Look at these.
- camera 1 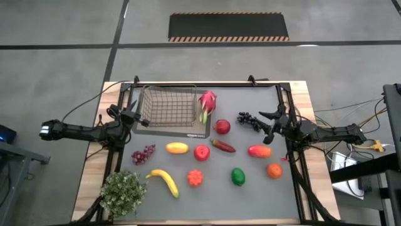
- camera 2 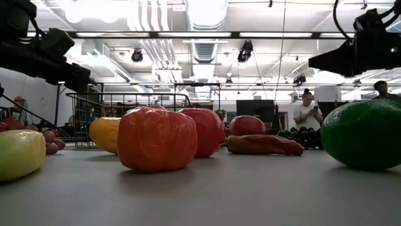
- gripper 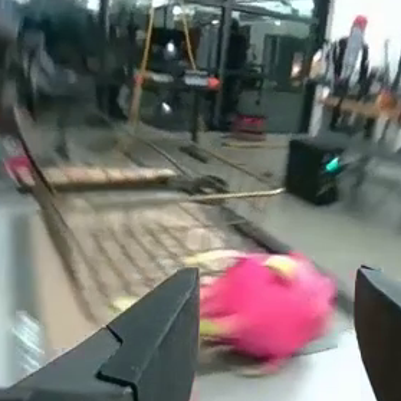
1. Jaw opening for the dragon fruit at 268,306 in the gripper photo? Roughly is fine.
4in or so.
